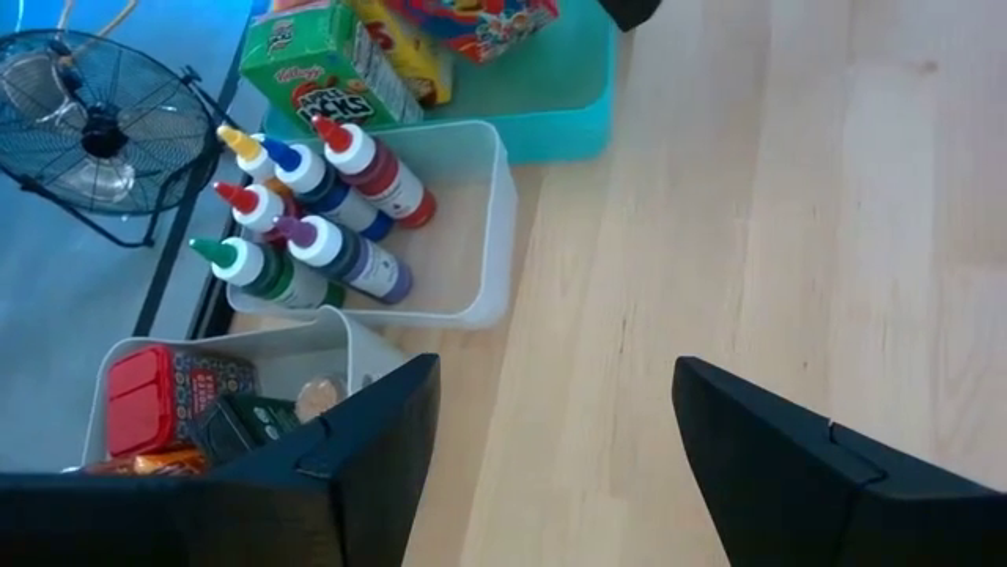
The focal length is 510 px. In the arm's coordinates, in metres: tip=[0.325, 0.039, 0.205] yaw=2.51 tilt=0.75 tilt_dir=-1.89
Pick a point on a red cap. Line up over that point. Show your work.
Red cap: at (243, 197)
Spot straight below the gripper: (627, 440)
Offset right in the picture ≈ -0.208 m
Offset up in the picture ≈ 0.138 m
Picture right, in the arm's axes = (cos(yaw), sin(yaw)) = (cos(2.51), sin(2.51)) = (-0.807, 0.590)
Picture up, in the arm's axes = (-sin(yaw), cos(yaw)) = (-0.590, -0.807)
Move = offset right · picture right + offset up · picture up = -0.208 · (-0.807, 0.590) + 0.138 · (-0.590, -0.807) = (0.086, -0.234) m
Target = tip + move = (0.325, 0.039) + (0.086, -0.234) = (0.411, -0.195) m
Distance to move = √(0.086² + (-0.234)²) = 0.249 m
Lined up to begin with (within 0.02 m)? 0.249 ≥ 0.02, so no
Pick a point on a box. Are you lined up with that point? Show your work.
Box: at (317, 65)
Spot straight below the gripper: (627, 440)
Offset right in the picture ≈ -0.158 m
Offset up in the picture ≈ 0.214 m
Picture right, in the arm's axes = (cos(yaw), sin(yaw)) = (cos(2.51), sin(2.51)) = (-0.807, 0.590)
Picture up, in the arm's axes = (-sin(yaw), cos(yaw)) = (-0.590, -0.807)
Move = offset right · picture right + offset up · picture up = -0.158 · (-0.807, 0.590) + 0.214 · (-0.590, -0.807) = (0.001, -0.266) m
Target = tip + move = (0.325, 0.039) + (0.001, -0.266) = (0.326, -0.227) m
Distance to move = √(0.001² + (-0.266)²) = 0.266 m
Lined up (within 0.02 m)? 0.266 ≥ 0.02, so no
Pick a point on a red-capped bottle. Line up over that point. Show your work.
Red-capped bottle: at (375, 172)
Spot straight below the gripper: (627, 440)
Offset right in the picture ≈ -0.136 m
Offset up in the picture ≈ 0.158 m
Picture right, in the arm's axes = (cos(yaw), sin(yaw)) = (cos(2.51), sin(2.51)) = (-0.807, 0.590)
Picture up, in the arm's axes = (-sin(yaw), cos(yaw)) = (-0.590, -0.807)
Move = offset right · picture right + offset up · picture up = -0.136 · (-0.807, 0.590) + 0.158 · (-0.590, -0.807) = (0.017, -0.208) m
Target = tip + move = (0.325, 0.039) + (0.017, -0.208) = (0.342, -0.169) m
Distance to move = √(0.017² + (-0.208)²) = 0.209 m
Lined up to begin with (within 0.02 m)? 0.209 ≥ 0.02, so no
